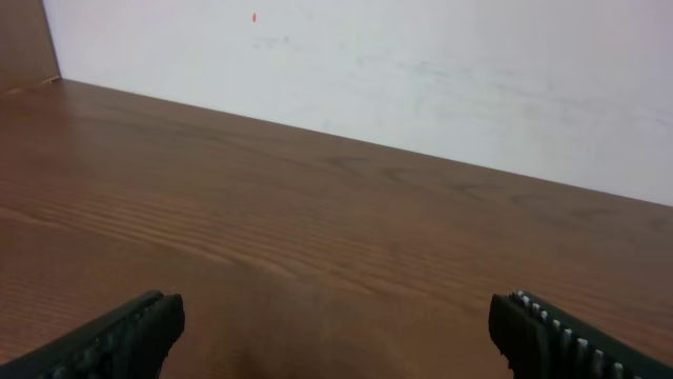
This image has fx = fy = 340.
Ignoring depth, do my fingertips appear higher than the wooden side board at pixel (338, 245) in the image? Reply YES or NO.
NO
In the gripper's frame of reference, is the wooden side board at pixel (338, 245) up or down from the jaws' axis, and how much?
down: 15.3 cm
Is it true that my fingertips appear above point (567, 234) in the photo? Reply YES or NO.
NO
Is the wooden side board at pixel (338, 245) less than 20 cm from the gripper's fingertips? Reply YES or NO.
NO
